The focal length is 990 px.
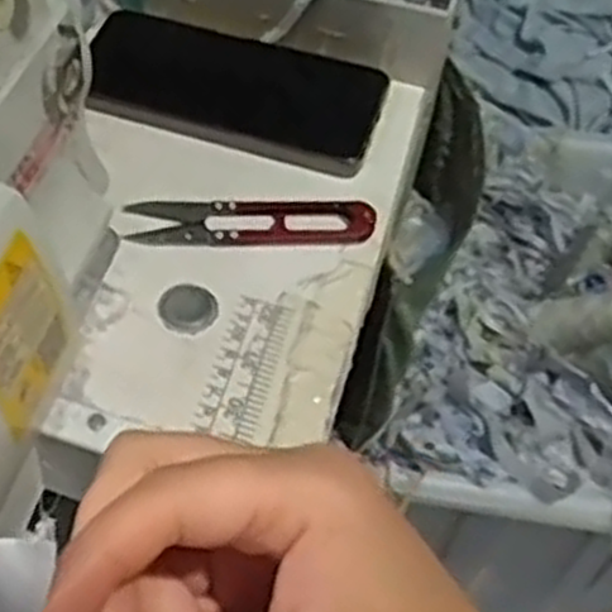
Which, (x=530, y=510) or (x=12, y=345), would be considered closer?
(x=12, y=345)

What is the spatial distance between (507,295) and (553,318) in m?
0.054

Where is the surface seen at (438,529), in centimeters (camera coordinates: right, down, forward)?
(12.7, 21.8, 105.2)

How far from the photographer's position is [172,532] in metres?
0.235

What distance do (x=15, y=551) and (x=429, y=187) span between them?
517mm

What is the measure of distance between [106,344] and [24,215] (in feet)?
0.333

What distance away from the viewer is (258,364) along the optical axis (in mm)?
436

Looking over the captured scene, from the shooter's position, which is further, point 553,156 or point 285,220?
point 553,156

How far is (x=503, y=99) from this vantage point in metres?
1.873

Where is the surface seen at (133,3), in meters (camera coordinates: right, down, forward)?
(-0.101, -0.179, 0.563)

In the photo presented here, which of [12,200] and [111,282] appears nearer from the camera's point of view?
[12,200]

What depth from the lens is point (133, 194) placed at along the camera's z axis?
49.9cm

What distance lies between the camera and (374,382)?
2.037 feet

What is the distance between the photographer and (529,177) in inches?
48.88

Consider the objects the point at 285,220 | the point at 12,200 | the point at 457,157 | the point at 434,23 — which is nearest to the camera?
the point at 12,200

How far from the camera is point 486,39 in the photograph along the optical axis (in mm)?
1897

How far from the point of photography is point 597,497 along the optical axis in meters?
0.944

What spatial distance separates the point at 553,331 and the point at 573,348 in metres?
0.025

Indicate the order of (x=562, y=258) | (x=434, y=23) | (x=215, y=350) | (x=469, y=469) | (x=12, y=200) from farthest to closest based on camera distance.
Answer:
(x=562, y=258) → (x=469, y=469) → (x=434, y=23) → (x=215, y=350) → (x=12, y=200)

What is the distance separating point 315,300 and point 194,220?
0.072m

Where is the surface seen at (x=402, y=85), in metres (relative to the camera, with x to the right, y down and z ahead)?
(0.054, -0.125, 0.560)

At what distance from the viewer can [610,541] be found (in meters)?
0.935

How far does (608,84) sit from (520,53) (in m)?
0.164
